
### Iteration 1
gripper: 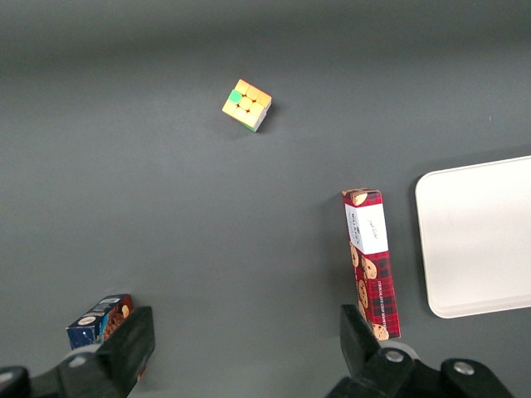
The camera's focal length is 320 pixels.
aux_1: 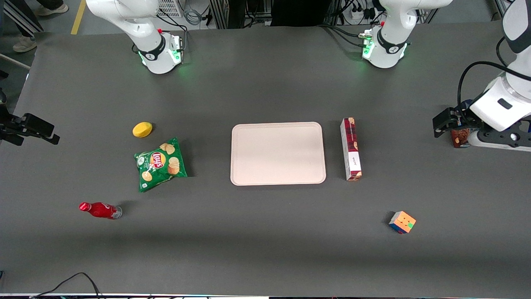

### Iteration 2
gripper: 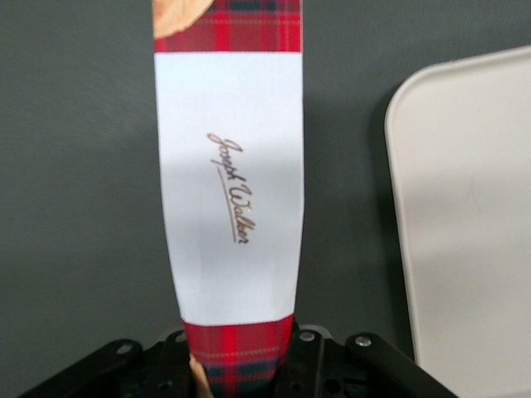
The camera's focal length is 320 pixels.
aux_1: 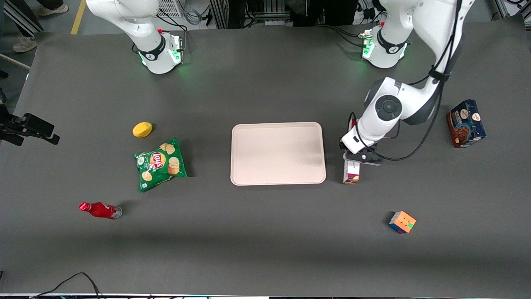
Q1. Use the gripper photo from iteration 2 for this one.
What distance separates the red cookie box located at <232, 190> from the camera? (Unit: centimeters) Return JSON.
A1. {"estimate_cm": 9.4}

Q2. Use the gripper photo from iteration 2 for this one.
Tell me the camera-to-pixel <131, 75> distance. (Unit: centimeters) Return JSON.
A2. {"estimate_cm": 19.2}

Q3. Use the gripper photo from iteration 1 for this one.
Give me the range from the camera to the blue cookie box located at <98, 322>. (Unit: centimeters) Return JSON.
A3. {"estimate_cm": 50.2}

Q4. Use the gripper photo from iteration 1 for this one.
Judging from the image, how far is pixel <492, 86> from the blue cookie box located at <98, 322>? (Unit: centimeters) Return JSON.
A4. {"estimate_cm": 74.9}

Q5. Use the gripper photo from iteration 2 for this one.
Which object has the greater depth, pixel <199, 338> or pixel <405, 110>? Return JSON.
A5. {"estimate": "pixel <405, 110>"}

